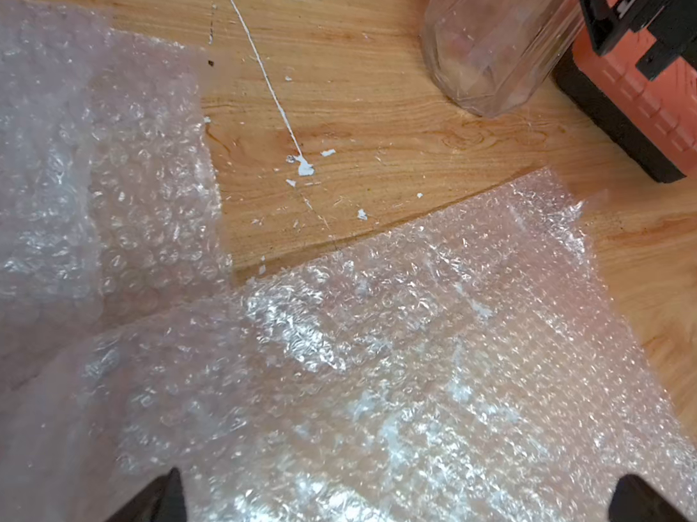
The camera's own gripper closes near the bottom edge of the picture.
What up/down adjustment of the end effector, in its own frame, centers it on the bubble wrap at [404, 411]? Down: 88 mm.
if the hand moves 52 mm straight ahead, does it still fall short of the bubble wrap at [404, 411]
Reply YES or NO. YES.
